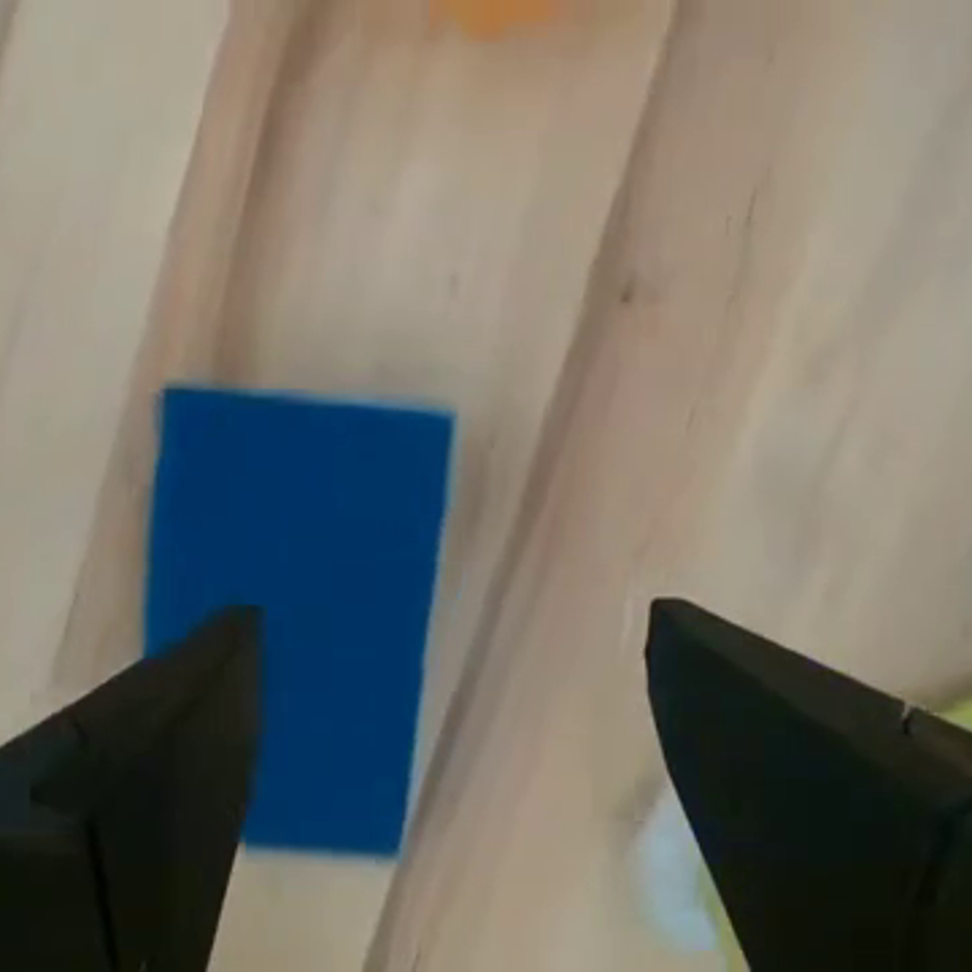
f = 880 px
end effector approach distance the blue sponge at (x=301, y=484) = 8.5 cm.
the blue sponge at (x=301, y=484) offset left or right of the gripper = Left: 2.8 cm.
